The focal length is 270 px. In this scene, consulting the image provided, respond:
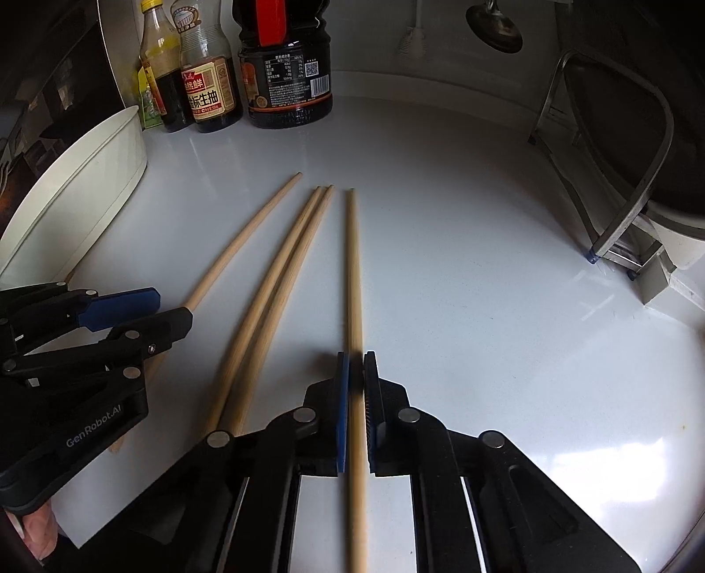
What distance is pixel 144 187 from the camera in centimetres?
21.2

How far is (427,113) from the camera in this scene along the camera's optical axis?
0.906 ft

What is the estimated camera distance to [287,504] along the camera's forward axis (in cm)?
4.6

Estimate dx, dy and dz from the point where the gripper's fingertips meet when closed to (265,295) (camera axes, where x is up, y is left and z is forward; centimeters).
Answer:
(3.9, 5.0, 1.5)

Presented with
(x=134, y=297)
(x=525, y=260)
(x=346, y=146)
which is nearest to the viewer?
(x=134, y=297)

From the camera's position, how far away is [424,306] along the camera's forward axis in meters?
0.145

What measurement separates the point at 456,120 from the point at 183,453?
415 millimetres

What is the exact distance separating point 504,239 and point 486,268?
36mm

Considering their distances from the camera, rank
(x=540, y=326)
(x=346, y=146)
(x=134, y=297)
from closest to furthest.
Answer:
(x=134, y=297) < (x=540, y=326) < (x=346, y=146)

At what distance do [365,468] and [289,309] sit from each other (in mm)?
90

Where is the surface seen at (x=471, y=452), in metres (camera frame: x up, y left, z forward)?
(-0.045, -0.035, 0.066)

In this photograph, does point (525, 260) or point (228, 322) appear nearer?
point (228, 322)

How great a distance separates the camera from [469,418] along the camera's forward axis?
116 millimetres

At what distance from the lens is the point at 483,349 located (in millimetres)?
133

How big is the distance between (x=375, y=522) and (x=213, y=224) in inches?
8.29

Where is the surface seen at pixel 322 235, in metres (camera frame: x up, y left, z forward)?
(0.041, 0.020, 0.168)

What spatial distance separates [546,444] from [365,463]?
0.100 m

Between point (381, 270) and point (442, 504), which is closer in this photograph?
point (442, 504)

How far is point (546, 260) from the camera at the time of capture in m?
0.164

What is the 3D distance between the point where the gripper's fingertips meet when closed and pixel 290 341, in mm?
37

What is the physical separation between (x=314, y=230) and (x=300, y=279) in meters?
0.037

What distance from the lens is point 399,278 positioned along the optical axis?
0.154 m

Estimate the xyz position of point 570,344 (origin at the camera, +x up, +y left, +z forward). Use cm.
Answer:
(-2.8, -14.0, 13.2)

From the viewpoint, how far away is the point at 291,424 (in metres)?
0.073

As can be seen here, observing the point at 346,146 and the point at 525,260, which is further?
the point at 346,146

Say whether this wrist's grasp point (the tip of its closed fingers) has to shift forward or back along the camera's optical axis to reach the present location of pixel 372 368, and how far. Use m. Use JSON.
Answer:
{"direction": "back", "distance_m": 0.021}

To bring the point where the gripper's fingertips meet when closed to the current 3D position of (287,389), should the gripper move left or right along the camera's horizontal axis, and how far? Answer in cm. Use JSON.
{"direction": "left", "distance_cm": 3.3}
